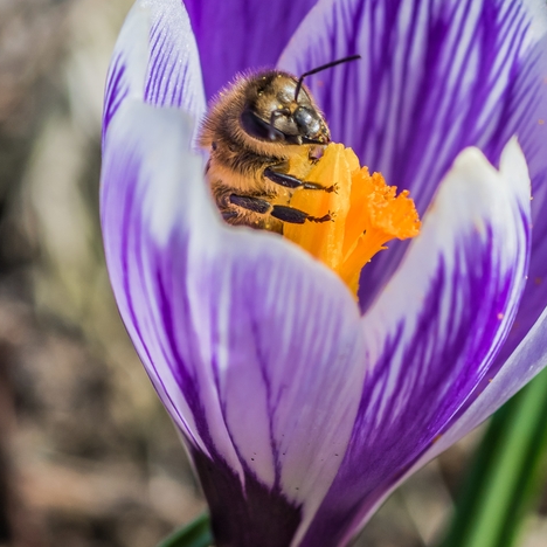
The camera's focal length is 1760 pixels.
**Question:** What's the distance to the flower center @ <348, 213> from the camera position in inches?
**Answer:** 5.0 inches, roughly.

**Question:** How far off is the bee @ <264, 146> from whoever took this picture in inches?
**Answer:** Roughly 4.9 inches.

